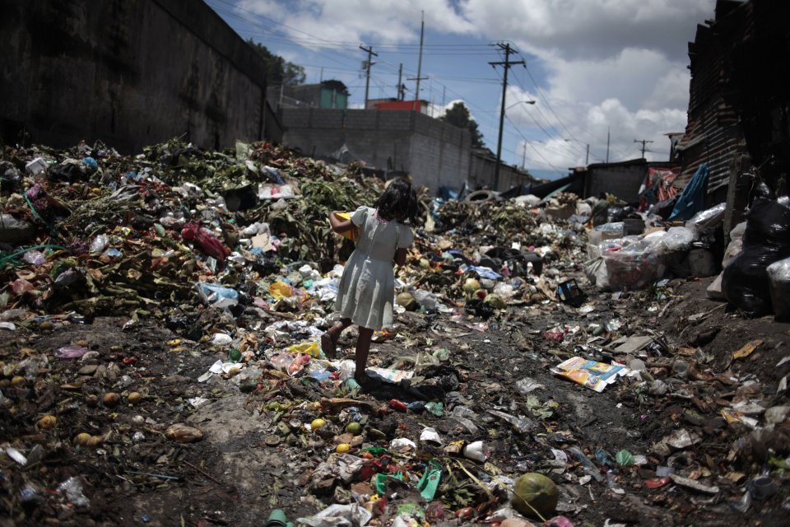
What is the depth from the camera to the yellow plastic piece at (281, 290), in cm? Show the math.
Edge pixels: (268, 290), (294, 290)
Real span across the view ≈ 27.0 cm
Apparent span = 294 - 268 = 26 px
Focal length ≈ 520 px
Depth = focal length * real span / apparent span = 520 * 27.0 / 26 = 540.0 cm
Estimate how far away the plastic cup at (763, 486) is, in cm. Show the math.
Edge pixels: (750, 488), (777, 488)
Real span across the view ≈ 11.2 cm
Apparent span = 777 - 750 = 27 px
Depth = focal length * real span / apparent span = 520 * 11.2 / 27 = 215.7 cm
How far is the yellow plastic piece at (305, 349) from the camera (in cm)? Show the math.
Edge pixels: (284, 348), (320, 355)
Real span across the view ≈ 28.2 cm
Apparent span = sqrt((320 - 284)^2 + (355 - 348)^2) = 37 px
Depth = focal length * real span / apparent span = 520 * 28.2 / 37 = 396.3 cm
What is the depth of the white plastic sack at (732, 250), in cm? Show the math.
Edge pixels: (739, 235), (724, 268)
Real span across the view ≈ 34.0 cm
Apparent span = sqrt((739 - 724)^2 + (268 - 235)^2) = 36 px
Depth = focal length * real span / apparent span = 520 * 34.0 / 36 = 491.1 cm
